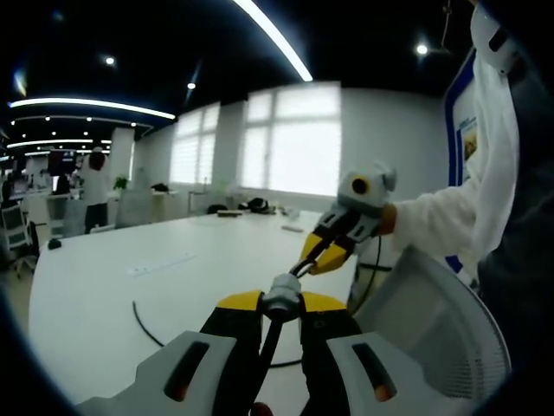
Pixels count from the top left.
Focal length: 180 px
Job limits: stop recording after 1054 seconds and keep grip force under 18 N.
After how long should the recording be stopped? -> The recording should be stopped after 1054 seconds.
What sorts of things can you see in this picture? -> Grippers, a black cable, a grey fitting, a white table, chairs, windows, people
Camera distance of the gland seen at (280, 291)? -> 0.10 m.
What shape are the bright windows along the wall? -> The windows are rectangular.
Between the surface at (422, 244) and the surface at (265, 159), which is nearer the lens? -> The surface at (422, 244) sits closer.
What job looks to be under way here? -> Threading a cable through a fitting
